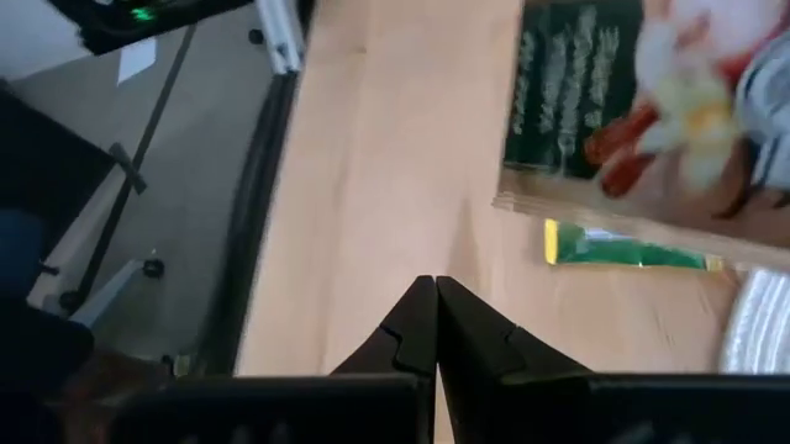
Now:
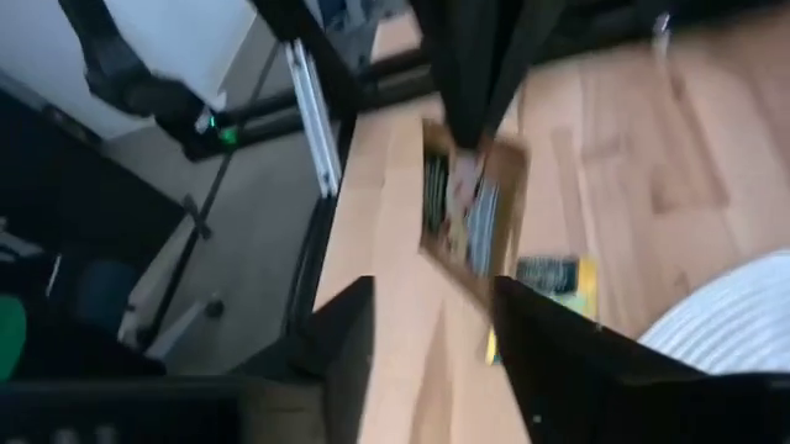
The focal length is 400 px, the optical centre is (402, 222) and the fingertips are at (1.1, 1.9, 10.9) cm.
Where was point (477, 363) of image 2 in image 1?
[526, 263]
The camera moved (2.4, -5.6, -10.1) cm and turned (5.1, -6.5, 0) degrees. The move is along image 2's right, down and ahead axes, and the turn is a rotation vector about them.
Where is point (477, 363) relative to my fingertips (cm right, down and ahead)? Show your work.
Same point in image 1: (526, 263)
Lens distortion: small
With the camera's turn undone = (526, 263) rotated by (-5.1, 6.5, 0) degrees = (580, 302)
Disparity in x = 580 - 477 = 103 px
Pixels from centre = 580 - 402 = 178 px
Depth = (focal length × move right - pixels from centre × move ahead) / disparity = (400 × 2.4 - 178 × (-10.1)) / 103 = (960 - (-1797.8)) / 103 = 2757.8 / 103 = 26.8 cm
Right of the camera = (x - centre x) × depth / focal length = (477 - 402) × 26.8 / 400 = 5.0 cm
Down from the camera = (y - centre y) × depth / focal length = (363 - 222) × 26.8 / 400 = 9.4 cm
Offset = (right, down, depth) - fingertips = (5.0, 9.4, 26.8) - (1.1, 1.9, 10.9) = (3.9, 7.5, 15.9) cm
Would closing now pinch that exact spot? no
